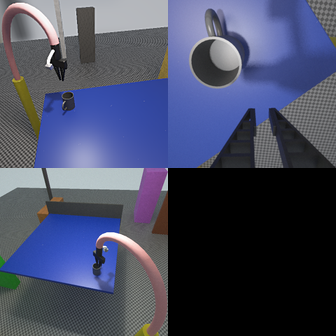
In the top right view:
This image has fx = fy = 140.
Judging from the image, how far is point (230, 68) from the mug seen at (216, 56) in centimeters? Roughly is fine.
3 cm
How far does point (306, 54) lie from the point of view of this shot in centimeters? Roughly is fine.
27 cm
how far away is point (267, 154) from the camera in this shot
Use centimeters. Roughly is fine.
140 cm
Say whether the mug seen at (216, 56) is located less than 50 cm from the camera that shot this. Answer yes or no.
yes
I need the actual distance from point (321, 137) to point (267, 87), not the on-screen one. Use centimeters. Roughly is fine.
130 cm
Please compute the straight-line distance between point (263, 39) and point (306, 54). Use centimeters. Roughly is fine.
9 cm
Along the viewing direction, how far away is point (230, 68) in centimeters? Roughly is fine.
28 cm
